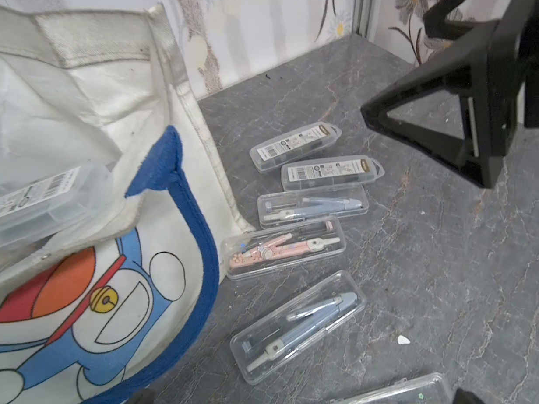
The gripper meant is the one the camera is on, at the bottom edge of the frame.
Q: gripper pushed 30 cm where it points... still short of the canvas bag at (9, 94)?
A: no
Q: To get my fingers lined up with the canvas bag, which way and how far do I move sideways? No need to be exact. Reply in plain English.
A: Estimate: 21 cm to the left.
